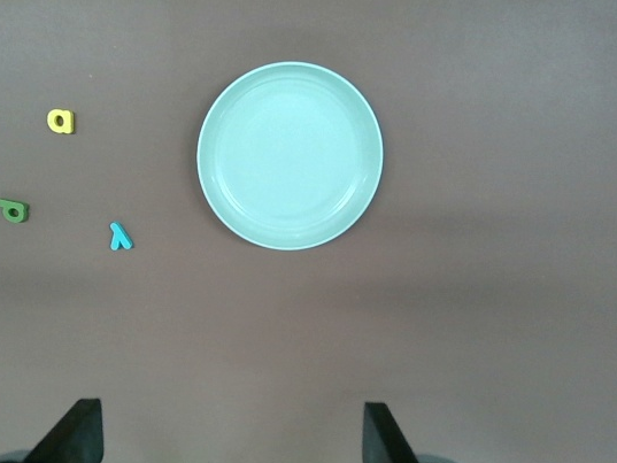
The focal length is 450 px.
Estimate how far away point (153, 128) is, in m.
0.488
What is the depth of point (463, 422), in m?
0.614
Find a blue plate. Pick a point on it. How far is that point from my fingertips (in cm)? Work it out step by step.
Where the fingertips would meet: at (236, 411), depth ≈ 16.4 cm
Blue plate: at (290, 151), depth ≈ 49.2 cm
Ahead = object depth - fingertip depth = 49.2 - 16.4 = 32.8 cm
Right of the fingertips ≈ 3.7 cm
Down from the fingertips ≈ -16.9 cm
Straight-line distance = sqrt(ahead^2 + right^2 + down^2) = sqrt(32.8^2 + 3.7^2 + (-16.9)^2) = 37.1 cm
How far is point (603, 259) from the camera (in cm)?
54.3
